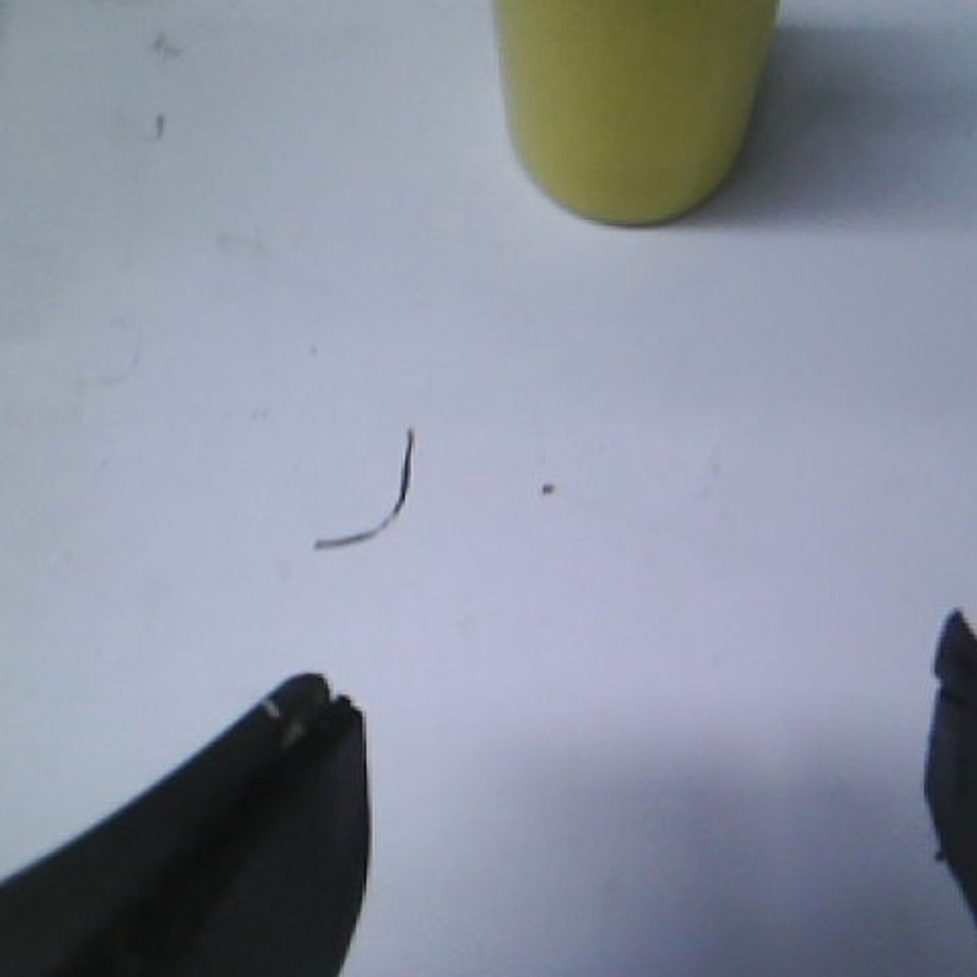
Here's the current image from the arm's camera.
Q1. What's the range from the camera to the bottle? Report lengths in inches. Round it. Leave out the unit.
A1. 8

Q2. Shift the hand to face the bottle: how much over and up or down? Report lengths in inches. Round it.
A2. left by 0, up by 3

